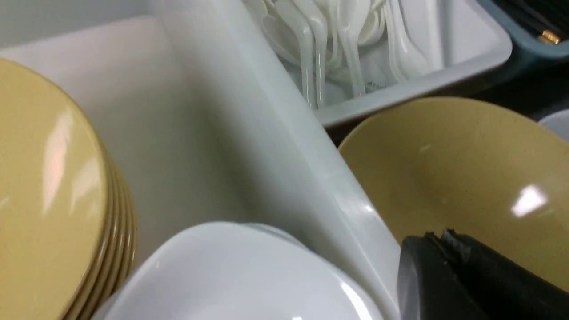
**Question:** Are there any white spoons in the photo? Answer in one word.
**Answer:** Yes

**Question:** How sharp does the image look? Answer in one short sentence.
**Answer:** The image is slightly soft and lacks fine detail.

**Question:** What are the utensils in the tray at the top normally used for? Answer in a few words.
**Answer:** Eating or serving food

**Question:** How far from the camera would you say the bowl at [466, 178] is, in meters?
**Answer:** about 0.355 metres

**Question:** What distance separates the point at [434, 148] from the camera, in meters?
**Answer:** about 0.347 metres

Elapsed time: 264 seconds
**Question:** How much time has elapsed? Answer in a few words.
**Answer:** 264 seconds

